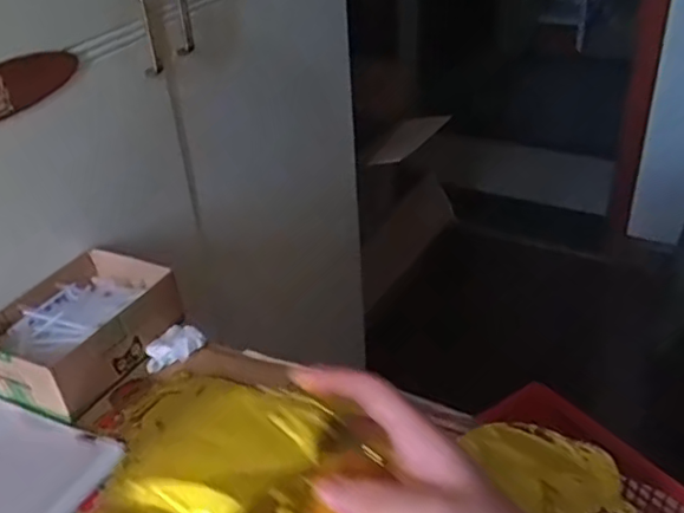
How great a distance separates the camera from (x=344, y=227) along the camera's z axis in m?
1.46

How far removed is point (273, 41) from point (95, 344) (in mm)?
745

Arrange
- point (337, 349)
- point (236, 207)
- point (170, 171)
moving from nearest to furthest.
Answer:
point (170, 171) → point (236, 207) → point (337, 349)

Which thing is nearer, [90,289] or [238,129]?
[90,289]

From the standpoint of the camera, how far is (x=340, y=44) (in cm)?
125.8

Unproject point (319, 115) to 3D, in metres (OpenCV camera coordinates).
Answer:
(-0.043, -0.265, 1.331)

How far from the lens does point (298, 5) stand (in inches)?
47.46

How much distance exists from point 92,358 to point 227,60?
741 millimetres

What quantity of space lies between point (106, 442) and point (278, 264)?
32.91 inches

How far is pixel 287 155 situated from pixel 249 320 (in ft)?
1.15

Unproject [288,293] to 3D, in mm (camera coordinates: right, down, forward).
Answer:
(-113, 79, 1487)

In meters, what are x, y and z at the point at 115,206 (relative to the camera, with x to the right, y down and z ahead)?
(-0.295, -0.065, 0.910)

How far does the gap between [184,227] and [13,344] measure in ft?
1.02

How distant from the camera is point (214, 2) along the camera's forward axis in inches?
47.88

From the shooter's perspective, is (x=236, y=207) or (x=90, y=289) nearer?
(x=90, y=289)

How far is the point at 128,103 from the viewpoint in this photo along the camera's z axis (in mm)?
860

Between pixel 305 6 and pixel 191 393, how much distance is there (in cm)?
76.0

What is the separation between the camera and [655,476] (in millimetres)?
941

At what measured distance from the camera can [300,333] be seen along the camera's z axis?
1.54 meters

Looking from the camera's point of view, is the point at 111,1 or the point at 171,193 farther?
the point at 171,193

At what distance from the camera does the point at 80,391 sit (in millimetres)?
666

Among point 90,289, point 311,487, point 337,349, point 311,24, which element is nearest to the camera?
point 311,487

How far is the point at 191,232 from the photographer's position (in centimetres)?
99.1
